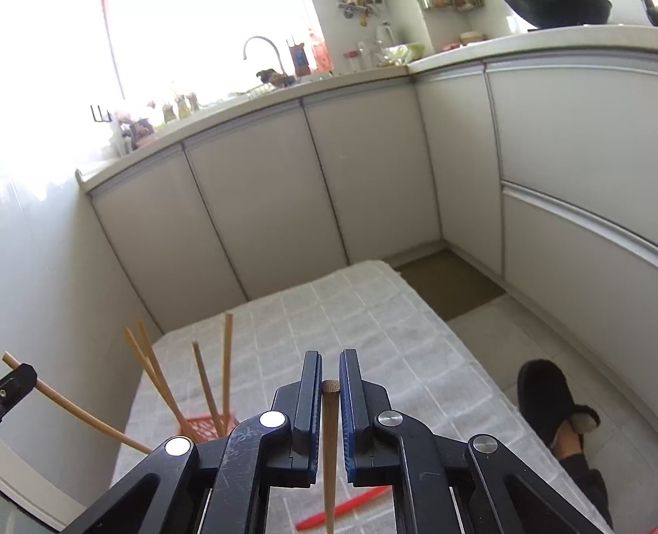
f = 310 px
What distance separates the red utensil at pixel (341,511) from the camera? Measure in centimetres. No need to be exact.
26 centimetres.
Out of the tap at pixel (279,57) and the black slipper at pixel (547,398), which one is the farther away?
The tap.
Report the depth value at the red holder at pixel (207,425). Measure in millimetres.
293 millimetres.
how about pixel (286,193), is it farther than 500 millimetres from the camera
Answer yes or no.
Yes.
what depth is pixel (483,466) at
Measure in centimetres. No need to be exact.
5 centimetres.
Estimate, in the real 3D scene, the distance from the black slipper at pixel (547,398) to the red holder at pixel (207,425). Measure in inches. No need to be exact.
23 inches.
